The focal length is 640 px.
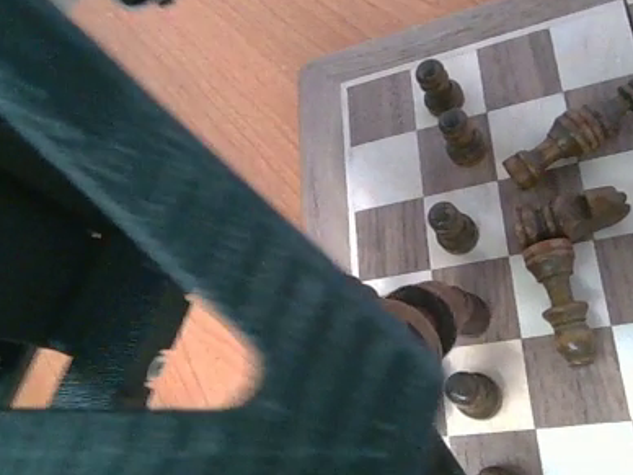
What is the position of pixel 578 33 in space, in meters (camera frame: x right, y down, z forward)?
(0.104, -0.081, 0.248)

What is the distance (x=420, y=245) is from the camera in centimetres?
25.0

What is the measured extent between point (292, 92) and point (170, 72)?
0.296 feet

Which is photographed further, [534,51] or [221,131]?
[221,131]

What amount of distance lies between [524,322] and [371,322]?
184 millimetres

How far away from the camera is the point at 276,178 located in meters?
0.322

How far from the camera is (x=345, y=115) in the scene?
28.6 cm

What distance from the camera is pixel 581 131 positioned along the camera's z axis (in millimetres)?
220

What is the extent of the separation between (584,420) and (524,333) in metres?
0.034

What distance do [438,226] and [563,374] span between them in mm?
65

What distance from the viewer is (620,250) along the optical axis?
0.709 ft

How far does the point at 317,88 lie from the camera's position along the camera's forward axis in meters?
0.297

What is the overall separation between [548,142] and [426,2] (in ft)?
0.413

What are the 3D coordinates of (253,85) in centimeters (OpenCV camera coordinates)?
(-3.4, -8.3, 34.9)

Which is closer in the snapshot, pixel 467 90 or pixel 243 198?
pixel 243 198

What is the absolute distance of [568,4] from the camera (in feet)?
0.831

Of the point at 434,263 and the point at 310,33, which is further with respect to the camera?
the point at 310,33

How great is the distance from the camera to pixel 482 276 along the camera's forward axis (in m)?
0.235

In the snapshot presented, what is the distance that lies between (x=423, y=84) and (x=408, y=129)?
28 millimetres

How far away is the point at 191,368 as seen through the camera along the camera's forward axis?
0.309 meters

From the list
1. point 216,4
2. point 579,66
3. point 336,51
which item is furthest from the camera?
point 216,4

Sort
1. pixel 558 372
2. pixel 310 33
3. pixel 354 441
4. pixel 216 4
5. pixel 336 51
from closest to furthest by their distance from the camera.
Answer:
pixel 354 441 → pixel 558 372 → pixel 336 51 → pixel 310 33 → pixel 216 4

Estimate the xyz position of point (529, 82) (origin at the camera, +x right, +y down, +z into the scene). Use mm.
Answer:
(85, -62, 251)
